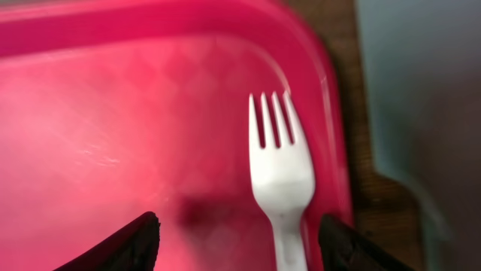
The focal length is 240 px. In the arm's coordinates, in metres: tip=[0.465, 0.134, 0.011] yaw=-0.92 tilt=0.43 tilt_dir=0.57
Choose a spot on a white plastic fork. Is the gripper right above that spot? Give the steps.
White plastic fork: at (279, 181)
Spot straight below the gripper: (236, 212)
Gap right in the picture: about 0.017 m
Gap up in the picture: about 0.016 m
Picture right, in the arm's axes = (cos(yaw), sin(yaw)) = (cos(-0.92), sin(-0.92)) = (0.606, -0.796)
Picture up, in the arm's axes = (-sin(yaw), cos(yaw)) = (0.796, 0.606)
Move = gap right * picture right + gap up * picture up = 0.017 * (0.606, -0.796) + 0.016 * (0.796, 0.606) = (0.023, -0.004) m
Target = tip + move = (0.465, 0.134) + (0.023, -0.004) = (0.488, 0.130) m
Length of the move = sqrt(0.023^2 + (-0.004)^2) = 0.023 m
Lined up (within 0.02 m)? 0.023 >= 0.02, so no
